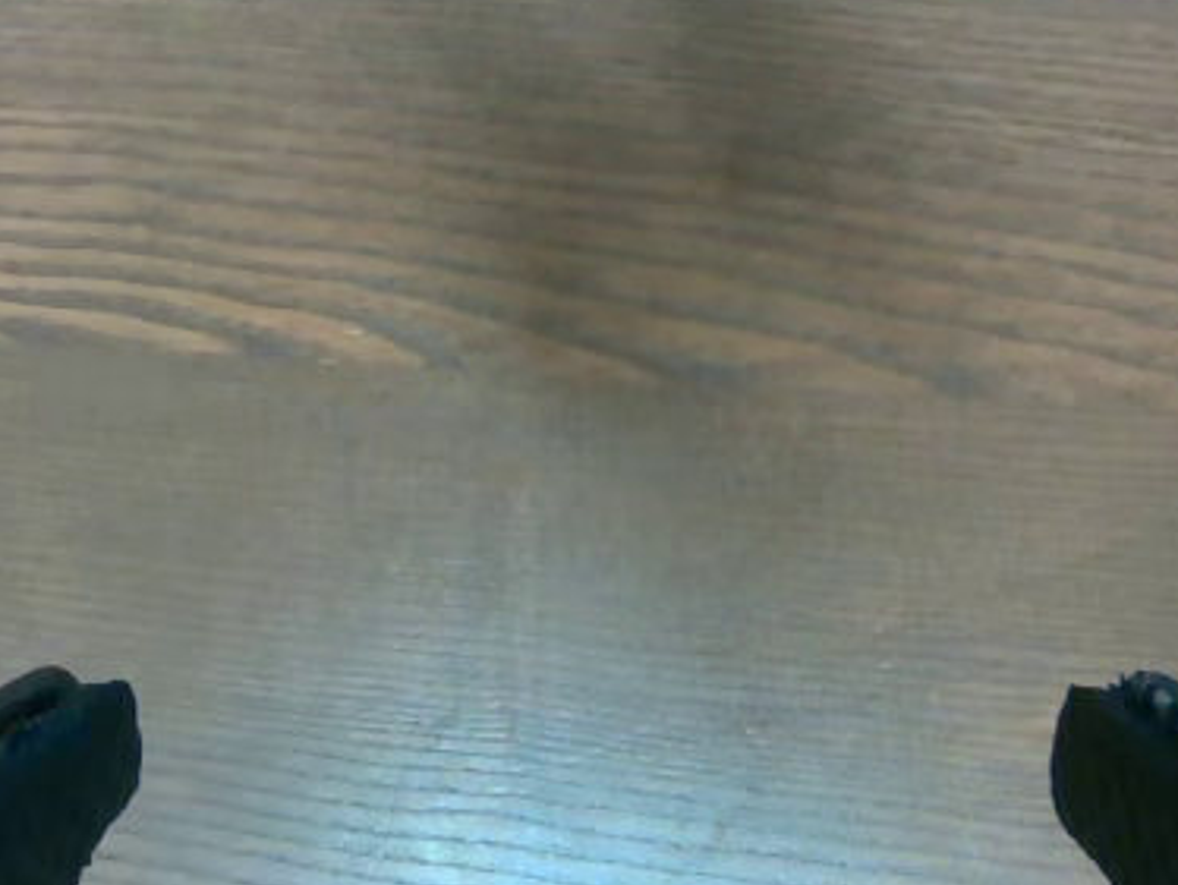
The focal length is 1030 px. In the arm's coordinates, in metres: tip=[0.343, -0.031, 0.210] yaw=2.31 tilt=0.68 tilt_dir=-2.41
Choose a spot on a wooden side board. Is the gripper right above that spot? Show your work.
Wooden side board: at (600, 656)
Where the gripper would land: (595, 645)
Error right in the image ≈ 0.002 m
Error up in the image ≈ -0.003 m
Image right, in the arm's axes = (cos(yaw), sin(yaw)) = (cos(2.31), sin(2.31)) = (-0.674, 0.739)
Image up, in the arm's axes = (-sin(yaw), cos(yaw)) = (-0.739, -0.674)
Move = error right × image right + error up × image up = 0.002 × (-0.674, 0.739) + (-0.003) × (-0.739, -0.674) = (0.001, 0.004) m
New position = tip + move = (0.343, -0.031) + (0.001, 0.004) = (0.344, -0.027) m
Distance to move = √(0.001² + 0.004²) = 0.004 m
Lined up (within 0.02 m)? 0.004 < 0.02, so yes
